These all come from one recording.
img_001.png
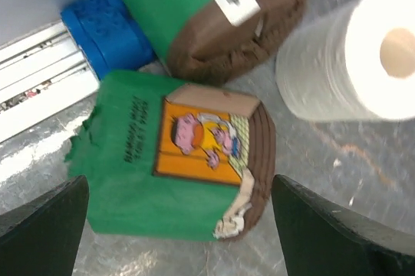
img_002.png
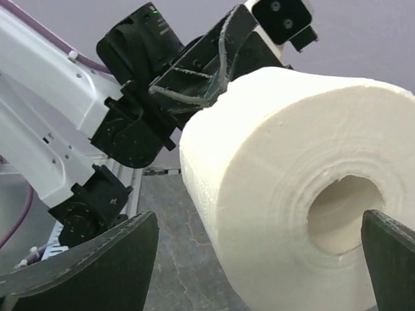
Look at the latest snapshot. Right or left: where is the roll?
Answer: right
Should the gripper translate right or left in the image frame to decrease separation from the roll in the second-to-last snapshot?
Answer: right
